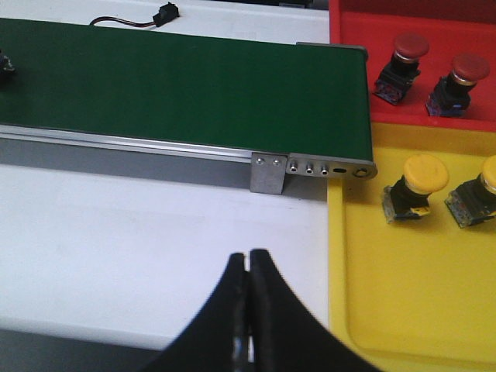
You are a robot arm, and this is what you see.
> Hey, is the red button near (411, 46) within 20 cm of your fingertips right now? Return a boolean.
false
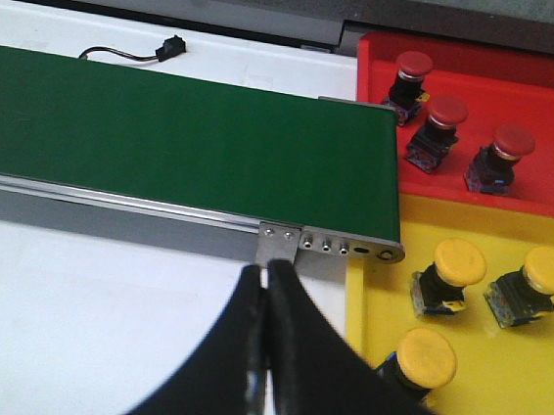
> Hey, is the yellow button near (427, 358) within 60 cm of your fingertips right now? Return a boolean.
true
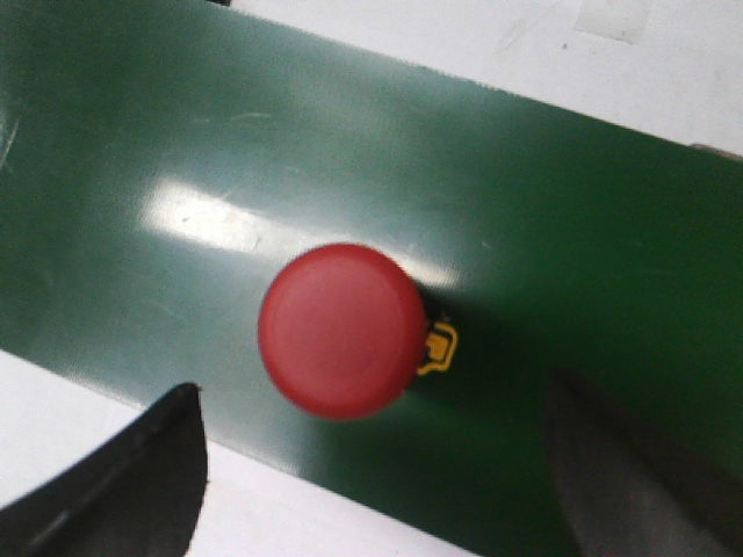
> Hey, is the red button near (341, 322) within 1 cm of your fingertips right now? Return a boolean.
false
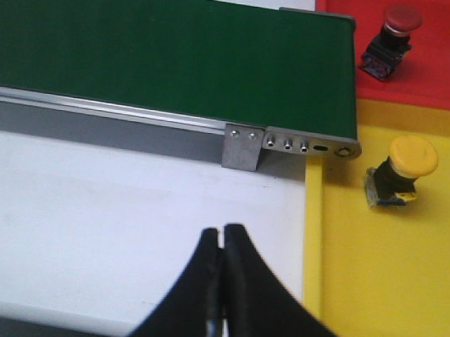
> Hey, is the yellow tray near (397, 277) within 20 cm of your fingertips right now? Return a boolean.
false
